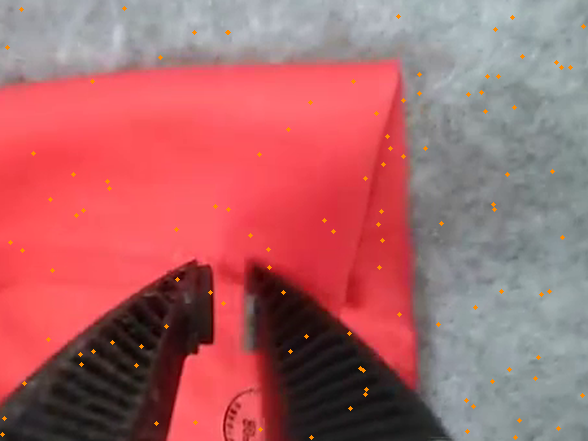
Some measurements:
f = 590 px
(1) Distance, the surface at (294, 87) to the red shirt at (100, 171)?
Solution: 4.5 cm
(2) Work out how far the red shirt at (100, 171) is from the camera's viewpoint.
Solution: 12.4 cm
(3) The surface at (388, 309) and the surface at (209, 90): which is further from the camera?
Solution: The surface at (388, 309)
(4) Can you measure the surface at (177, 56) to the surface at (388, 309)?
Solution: 7.7 cm
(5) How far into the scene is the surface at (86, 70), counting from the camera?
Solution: 11.8 cm
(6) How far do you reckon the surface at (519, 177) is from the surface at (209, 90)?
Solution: 7.1 cm
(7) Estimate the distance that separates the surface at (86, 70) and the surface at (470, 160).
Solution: 8.4 cm
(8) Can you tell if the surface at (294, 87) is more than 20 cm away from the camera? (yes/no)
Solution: No
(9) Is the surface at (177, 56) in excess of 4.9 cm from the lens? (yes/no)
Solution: Yes
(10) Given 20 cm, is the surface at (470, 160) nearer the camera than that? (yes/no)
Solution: Yes
